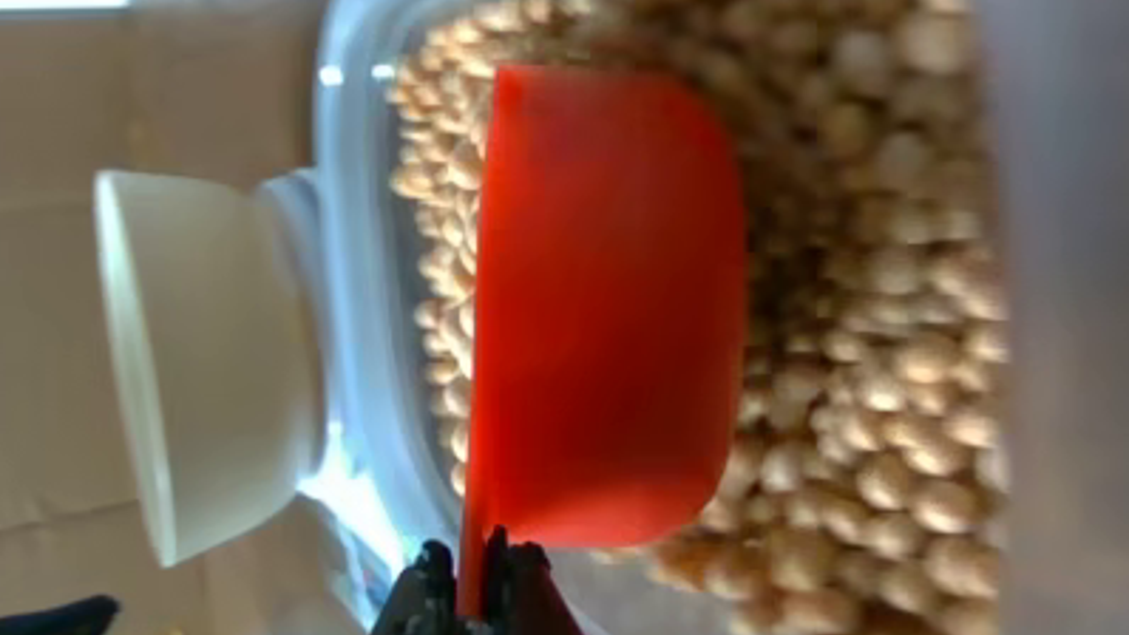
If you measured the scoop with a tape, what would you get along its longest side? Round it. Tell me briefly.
Somewhere around 2 in.
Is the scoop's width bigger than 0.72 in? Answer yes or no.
yes
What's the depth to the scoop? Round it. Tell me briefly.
About 4 in from the camera.
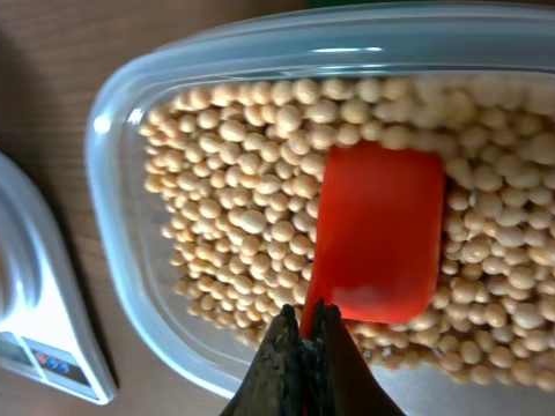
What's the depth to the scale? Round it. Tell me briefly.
About 12 in from the camera.
